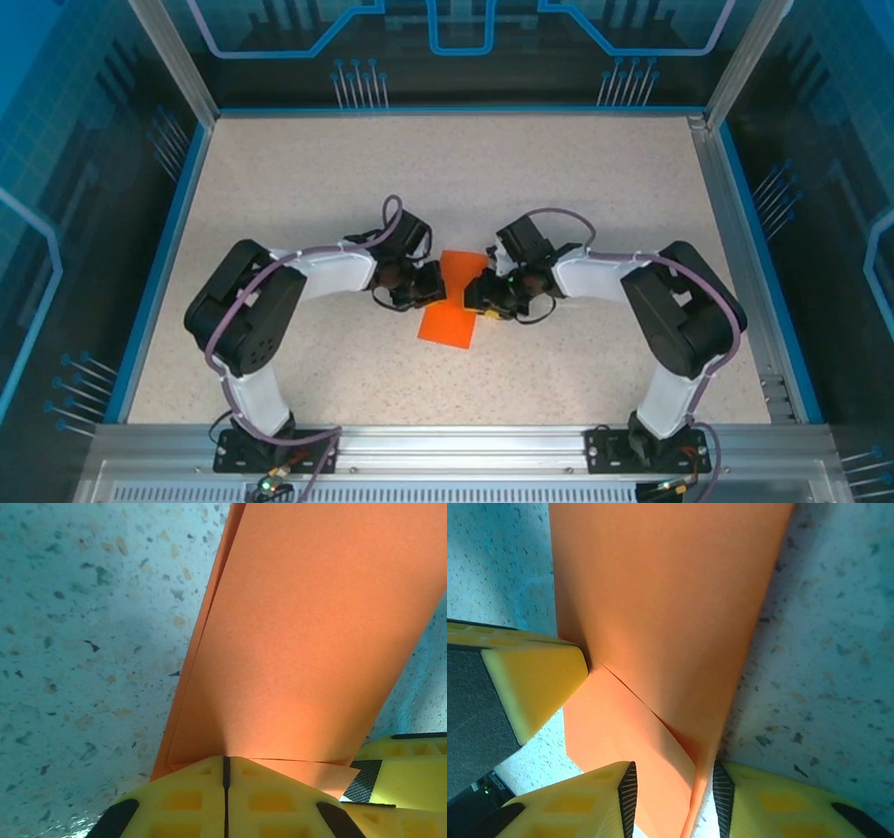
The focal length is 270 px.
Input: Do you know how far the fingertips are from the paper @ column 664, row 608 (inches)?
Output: About 2.2 inches.
